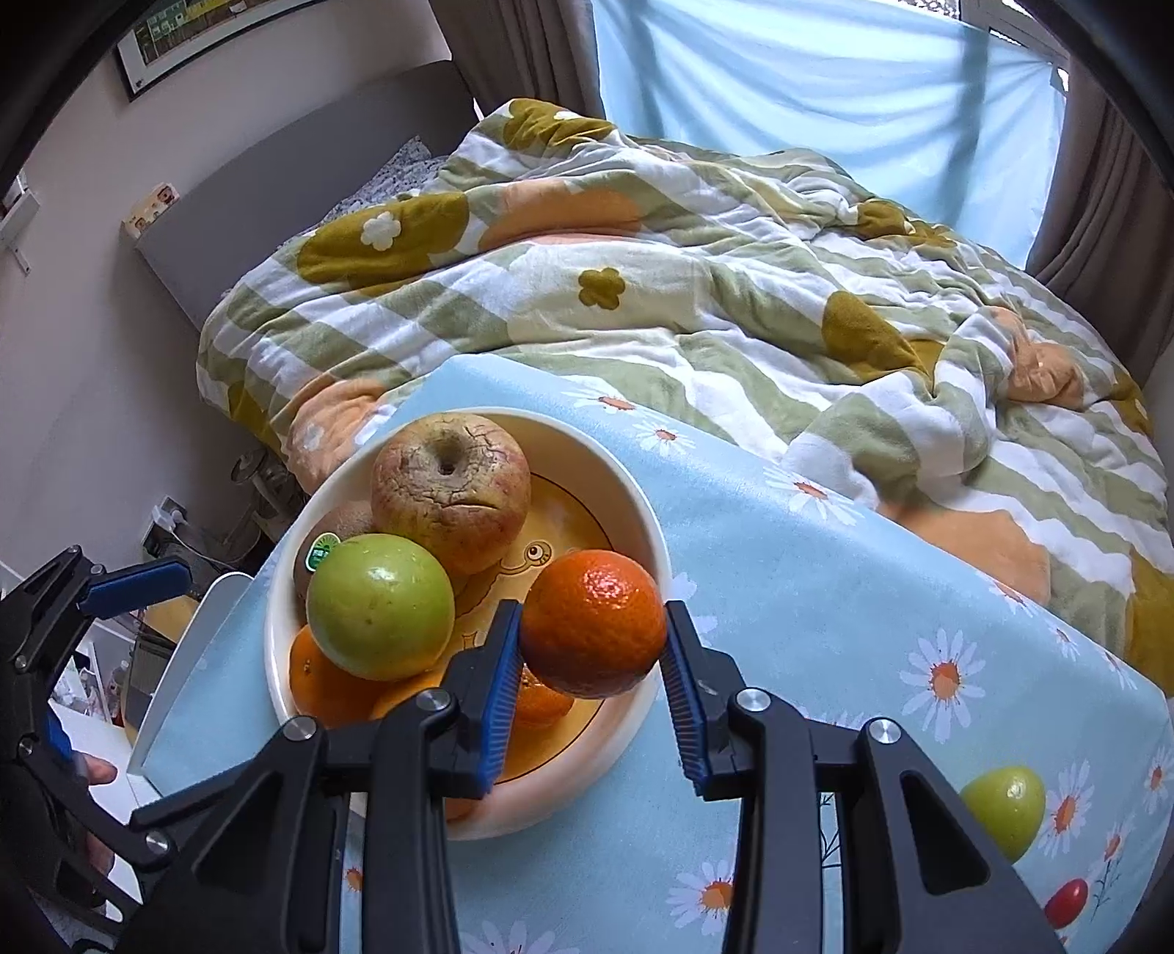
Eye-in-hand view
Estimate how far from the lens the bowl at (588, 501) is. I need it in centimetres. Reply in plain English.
Measured from the camera, the bowl at (588, 501) is 21.0 centimetres away.

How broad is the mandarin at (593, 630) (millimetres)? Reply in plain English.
The true width of the mandarin at (593, 630) is 34 millimetres.

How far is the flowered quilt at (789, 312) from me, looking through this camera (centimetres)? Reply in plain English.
From the lens, the flowered quilt at (789, 312) is about 49.1 centimetres away.

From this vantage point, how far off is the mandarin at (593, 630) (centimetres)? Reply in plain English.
From the viewpoint of this photo, the mandarin at (593, 630) is 9.5 centimetres away.

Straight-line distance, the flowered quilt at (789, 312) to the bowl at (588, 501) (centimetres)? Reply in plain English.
Going straight from the flowered quilt at (789, 312) to the bowl at (588, 501) covers 44.6 centimetres.

